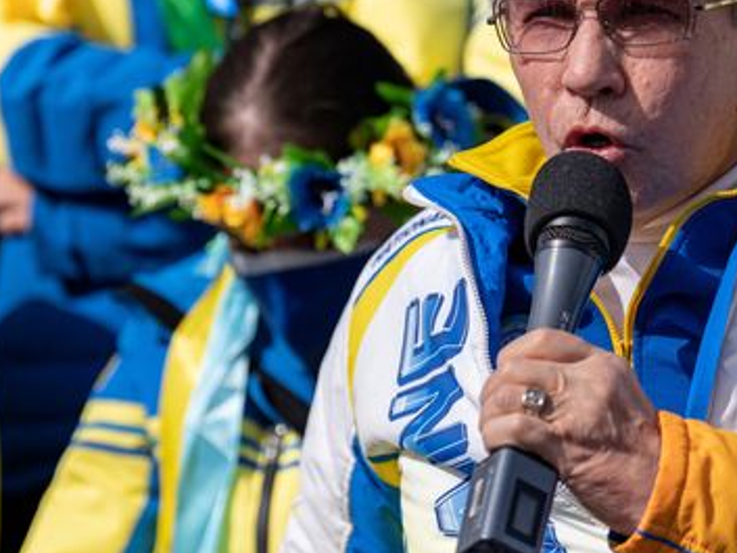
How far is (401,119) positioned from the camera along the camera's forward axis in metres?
9.02

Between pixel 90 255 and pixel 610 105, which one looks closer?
pixel 610 105

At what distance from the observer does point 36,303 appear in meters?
11.6

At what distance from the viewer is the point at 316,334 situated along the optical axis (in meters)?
9.07

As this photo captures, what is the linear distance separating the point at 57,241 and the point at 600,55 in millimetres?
5846

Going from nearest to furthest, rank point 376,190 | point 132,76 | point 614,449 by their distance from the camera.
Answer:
1. point 614,449
2. point 376,190
3. point 132,76

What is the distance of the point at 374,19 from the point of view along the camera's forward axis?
1144 centimetres

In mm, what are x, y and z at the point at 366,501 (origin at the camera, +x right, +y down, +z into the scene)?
(-3, 290, 6562)

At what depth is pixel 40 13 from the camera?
39.1 ft

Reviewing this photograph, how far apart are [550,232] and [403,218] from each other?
3.51m

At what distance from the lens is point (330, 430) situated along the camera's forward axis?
6.67 meters

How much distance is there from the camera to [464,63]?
11404 mm

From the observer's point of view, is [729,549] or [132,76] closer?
[729,549]

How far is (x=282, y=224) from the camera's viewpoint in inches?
344

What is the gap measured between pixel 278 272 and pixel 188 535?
500 millimetres

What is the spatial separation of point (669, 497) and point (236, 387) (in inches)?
152

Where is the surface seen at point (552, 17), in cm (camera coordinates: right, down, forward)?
(22, -31, 607)

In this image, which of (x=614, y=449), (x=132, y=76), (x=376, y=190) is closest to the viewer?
(x=614, y=449)

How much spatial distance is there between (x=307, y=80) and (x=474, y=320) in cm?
307

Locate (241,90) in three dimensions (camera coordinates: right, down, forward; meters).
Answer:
(-0.23, -0.34, 9.34)

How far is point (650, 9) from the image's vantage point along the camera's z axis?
236 inches

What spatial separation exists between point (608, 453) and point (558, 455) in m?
0.11
